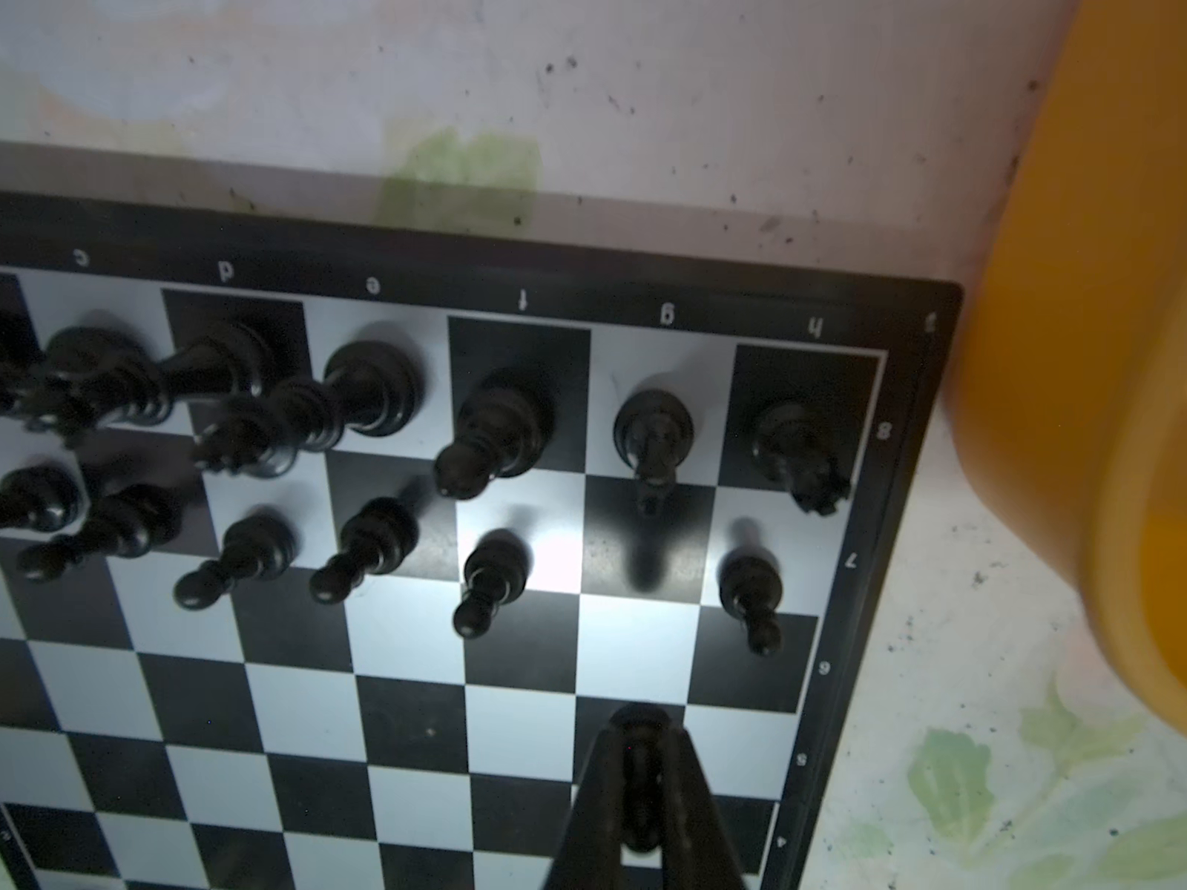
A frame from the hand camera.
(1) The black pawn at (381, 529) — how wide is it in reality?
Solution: 0.014 meters
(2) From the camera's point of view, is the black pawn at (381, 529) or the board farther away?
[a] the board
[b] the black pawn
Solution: a
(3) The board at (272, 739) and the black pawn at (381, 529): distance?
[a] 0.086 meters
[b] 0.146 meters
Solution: a
